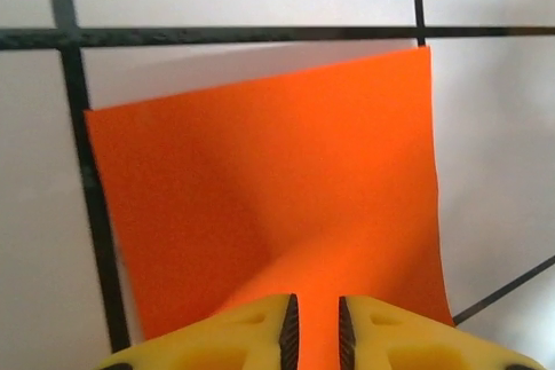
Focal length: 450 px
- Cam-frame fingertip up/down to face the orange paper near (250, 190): up
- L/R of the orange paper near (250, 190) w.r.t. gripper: left
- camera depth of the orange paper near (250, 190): 10.8 cm
